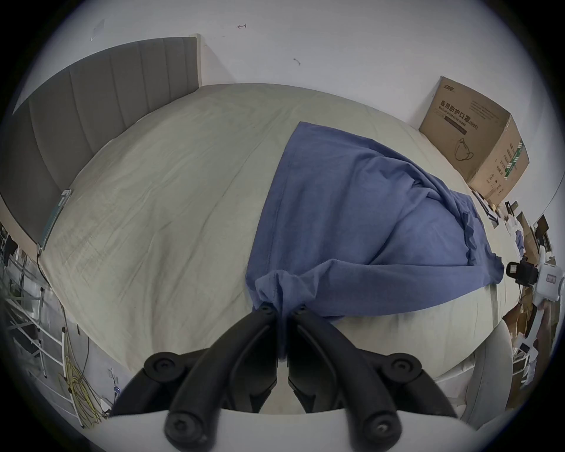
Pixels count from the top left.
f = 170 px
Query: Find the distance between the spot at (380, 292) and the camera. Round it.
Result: It's 5 inches away.
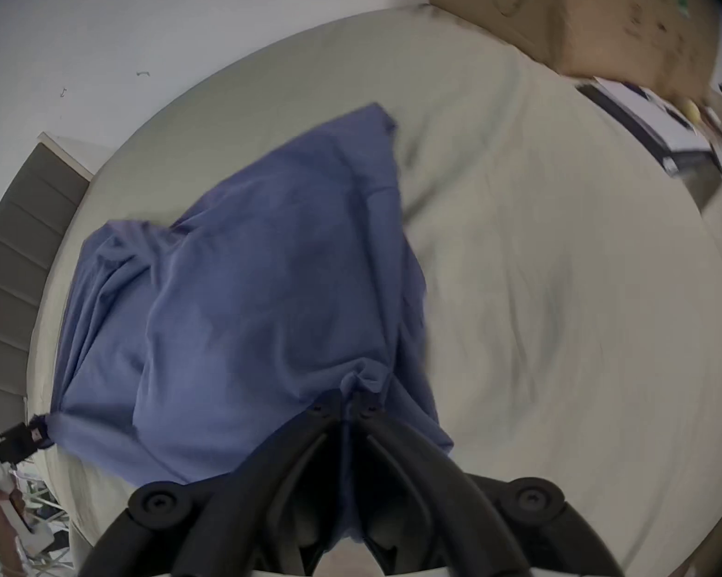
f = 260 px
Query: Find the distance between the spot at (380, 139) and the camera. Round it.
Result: It's 8 inches away.
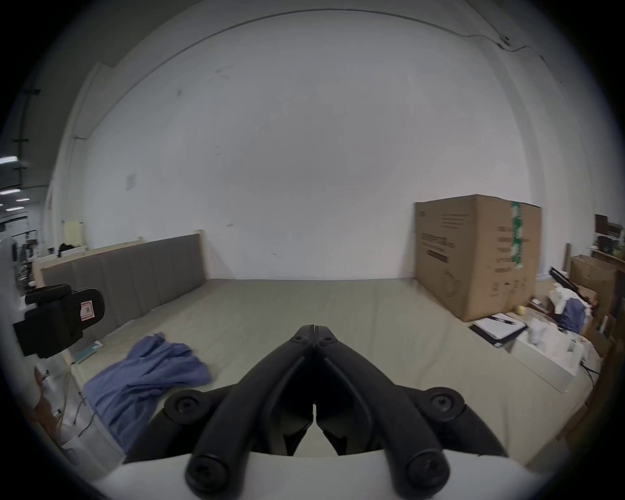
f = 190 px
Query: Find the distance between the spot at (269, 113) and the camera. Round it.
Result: It's 41 inches away.
